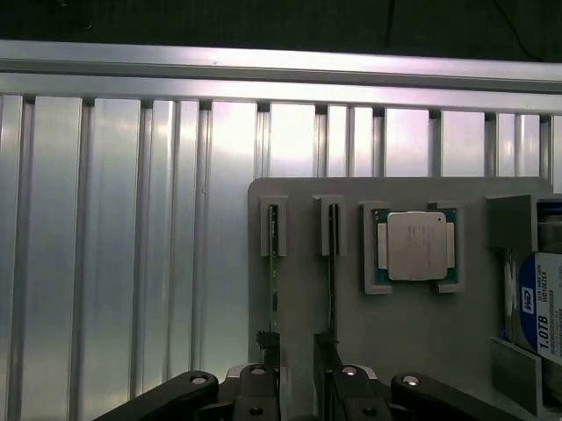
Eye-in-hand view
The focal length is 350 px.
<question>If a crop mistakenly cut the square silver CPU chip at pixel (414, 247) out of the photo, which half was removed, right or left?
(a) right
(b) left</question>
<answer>(a)</answer>
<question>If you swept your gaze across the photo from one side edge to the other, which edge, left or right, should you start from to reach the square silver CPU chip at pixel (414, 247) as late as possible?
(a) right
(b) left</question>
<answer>(b)</answer>
